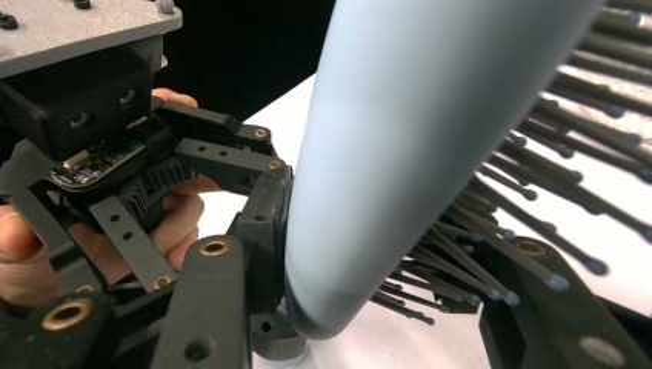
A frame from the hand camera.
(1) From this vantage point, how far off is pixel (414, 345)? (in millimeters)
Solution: Around 173 millimeters
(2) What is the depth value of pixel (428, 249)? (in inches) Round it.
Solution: Around 3 inches
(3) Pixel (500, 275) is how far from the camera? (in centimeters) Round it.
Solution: Around 7 centimeters
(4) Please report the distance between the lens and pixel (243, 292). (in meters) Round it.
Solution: Around 0.06 meters
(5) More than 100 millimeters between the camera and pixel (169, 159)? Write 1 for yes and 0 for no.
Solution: 1
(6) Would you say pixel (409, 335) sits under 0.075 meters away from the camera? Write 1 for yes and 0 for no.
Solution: 0
